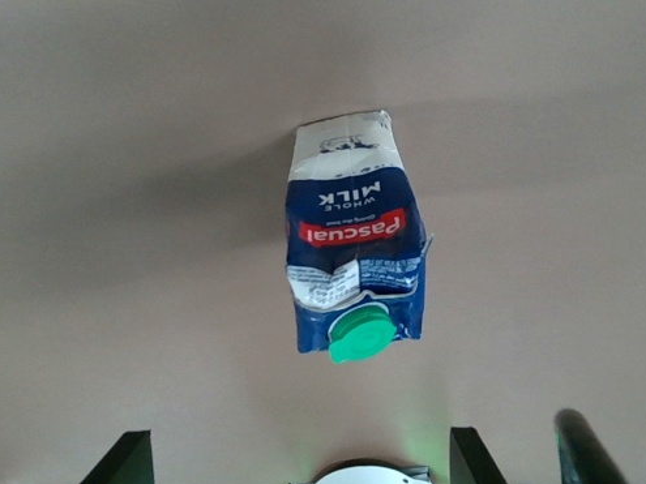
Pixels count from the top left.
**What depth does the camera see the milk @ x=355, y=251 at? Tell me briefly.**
The camera is separated from the milk @ x=355, y=251 by 0.236 m.

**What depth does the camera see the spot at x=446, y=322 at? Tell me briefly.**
The camera is separated from the spot at x=446, y=322 by 0.515 m.

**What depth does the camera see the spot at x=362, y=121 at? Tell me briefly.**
The camera is separated from the spot at x=362, y=121 by 0.371 m.

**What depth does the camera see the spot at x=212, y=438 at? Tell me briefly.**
The camera is separated from the spot at x=212, y=438 by 0.619 m.

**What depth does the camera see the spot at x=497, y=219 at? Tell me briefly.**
The camera is separated from the spot at x=497, y=219 by 0.447 m.

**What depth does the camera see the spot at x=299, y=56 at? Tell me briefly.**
The camera is separated from the spot at x=299, y=56 by 0.371 m.

